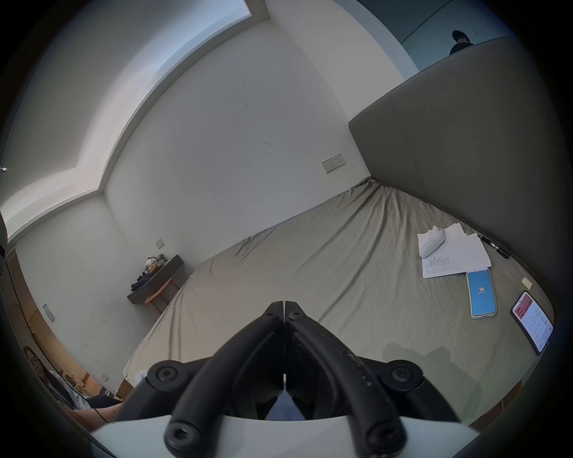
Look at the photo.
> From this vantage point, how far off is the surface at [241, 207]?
I'd estimate 151.1 centimetres.
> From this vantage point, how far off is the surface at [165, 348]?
I'd estimate 62.0 centimetres.
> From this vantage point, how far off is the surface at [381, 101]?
I'd estimate 51.1 centimetres.
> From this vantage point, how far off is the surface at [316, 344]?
I'd estimate 6.2 centimetres.
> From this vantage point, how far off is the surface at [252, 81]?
I'd estimate 104.4 centimetres.
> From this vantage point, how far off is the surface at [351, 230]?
I'd estimate 77.7 centimetres.
